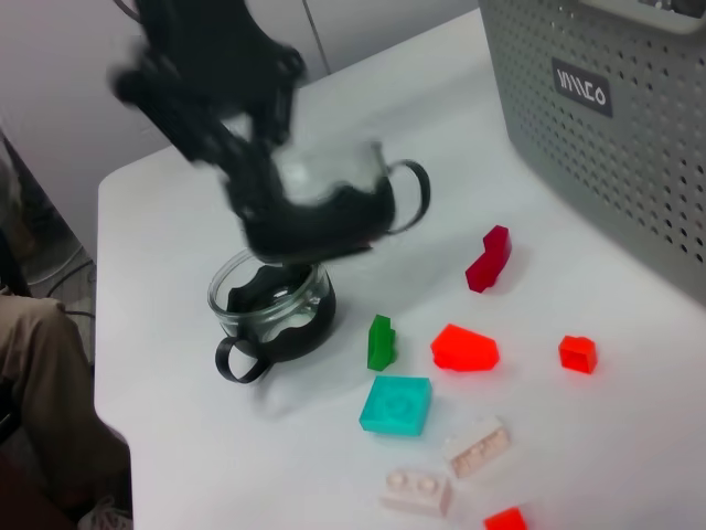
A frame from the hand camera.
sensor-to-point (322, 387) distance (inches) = 16.0
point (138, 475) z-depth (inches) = 15.7
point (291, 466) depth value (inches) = 14.5
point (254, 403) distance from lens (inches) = 16.3
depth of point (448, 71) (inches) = 27.4
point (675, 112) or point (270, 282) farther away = point (270, 282)
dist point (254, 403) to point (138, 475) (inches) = 3.1
